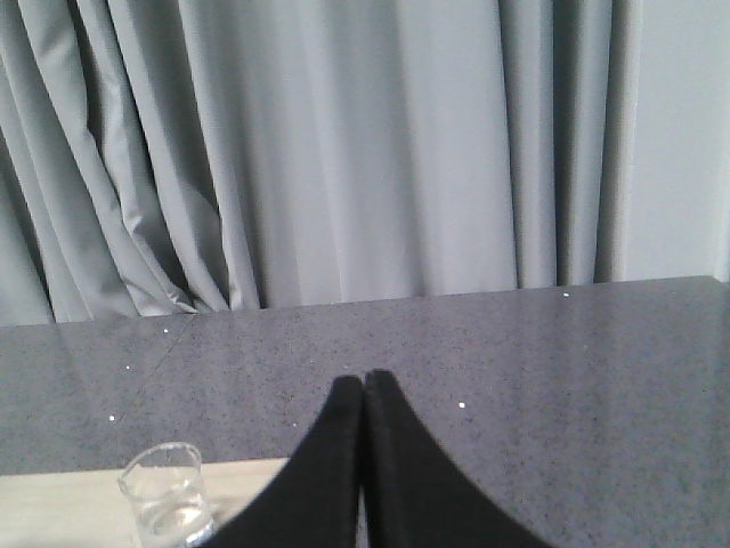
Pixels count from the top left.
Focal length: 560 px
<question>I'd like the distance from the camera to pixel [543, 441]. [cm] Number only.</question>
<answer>45.9</answer>
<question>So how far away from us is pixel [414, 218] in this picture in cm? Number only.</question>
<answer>72.8</answer>
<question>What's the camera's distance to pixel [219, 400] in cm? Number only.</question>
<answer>56.2</answer>
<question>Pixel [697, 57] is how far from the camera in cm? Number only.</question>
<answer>63.0</answer>
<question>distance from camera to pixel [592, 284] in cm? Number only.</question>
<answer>72.9</answer>
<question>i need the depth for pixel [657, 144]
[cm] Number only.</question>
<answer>66.8</answer>
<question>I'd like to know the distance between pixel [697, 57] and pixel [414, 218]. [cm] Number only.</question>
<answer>36.6</answer>
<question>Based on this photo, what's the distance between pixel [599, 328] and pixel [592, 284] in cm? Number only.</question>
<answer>12.0</answer>
